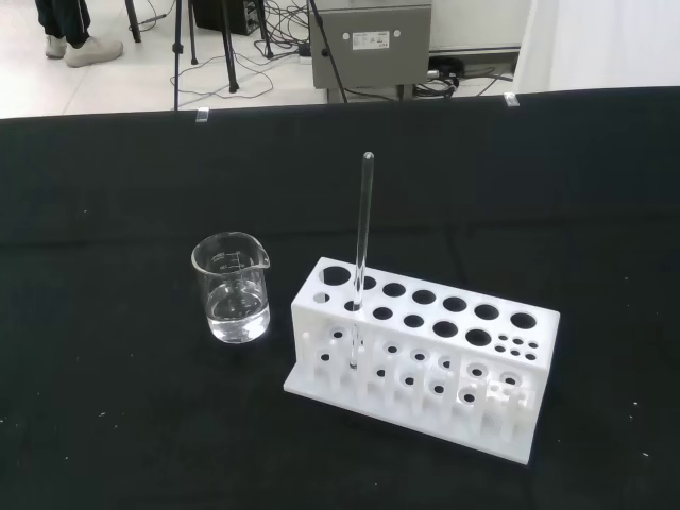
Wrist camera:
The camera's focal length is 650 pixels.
Now determine: the spot at x=330, y=403 or the spot at x=615, y=79, which is farther from the camera?
The spot at x=615, y=79 is the more distant one.

does the camera sit more than 100 centimeters from the spot at x=34, y=380
Nope

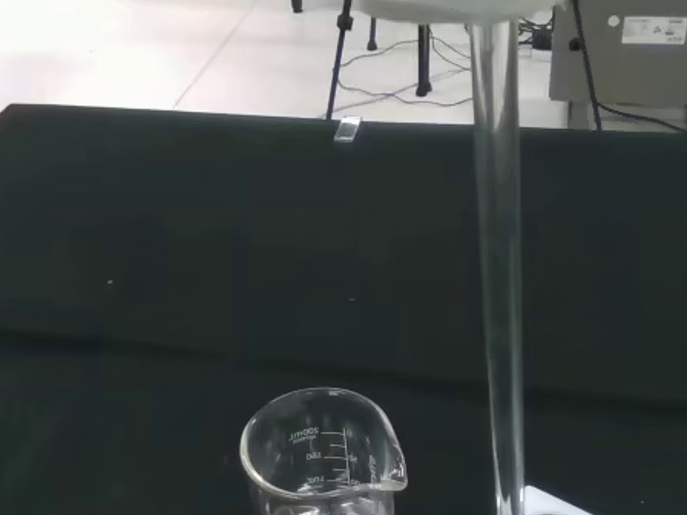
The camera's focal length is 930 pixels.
Now determine: the spot at x=456, y=120 or the spot at x=647, y=242, which is farther from the camera?
The spot at x=456, y=120 is the more distant one.

does the camera sit more than 100 centimeters from the spot at x=646, y=344
Nope

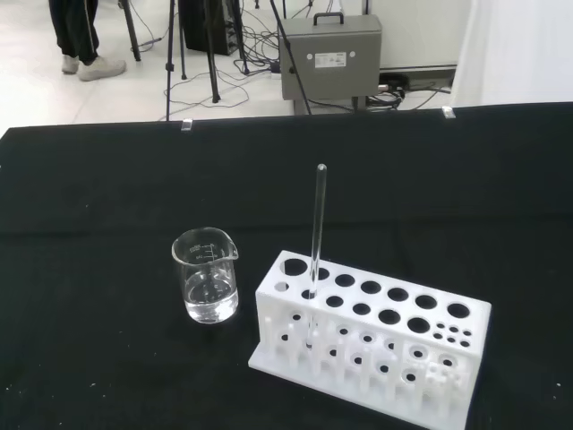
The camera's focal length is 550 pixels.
Now determine: the spot at x=292, y=48 or the spot at x=267, y=167, which is farther from the camera?
The spot at x=292, y=48 is the more distant one.

does the camera sit more than 60 centimeters from the spot at x=198, y=215
Yep

